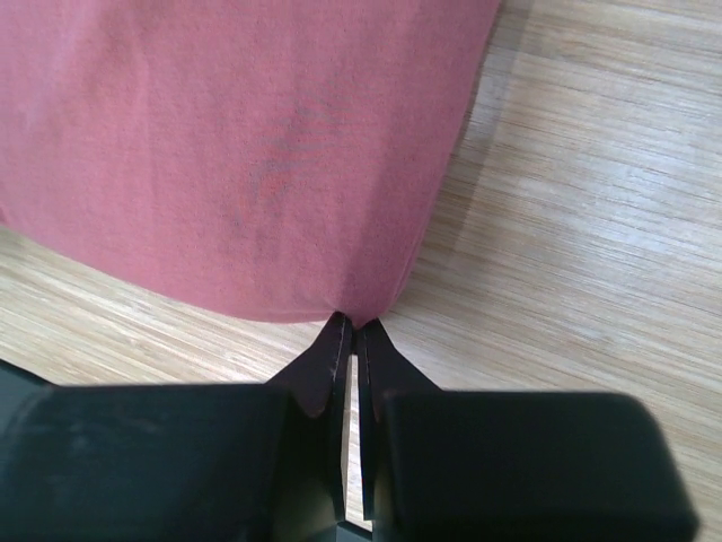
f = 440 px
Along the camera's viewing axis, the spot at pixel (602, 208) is 118 mm out.
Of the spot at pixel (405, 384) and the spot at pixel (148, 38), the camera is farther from the spot at pixel (148, 38).
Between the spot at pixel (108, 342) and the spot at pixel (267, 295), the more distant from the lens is the spot at pixel (108, 342).
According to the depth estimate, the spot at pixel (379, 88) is 120 mm from the camera.
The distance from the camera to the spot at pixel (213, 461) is 32 mm.
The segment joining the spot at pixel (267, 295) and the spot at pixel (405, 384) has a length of 86 mm.
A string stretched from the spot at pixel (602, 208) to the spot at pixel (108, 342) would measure 213 mm.
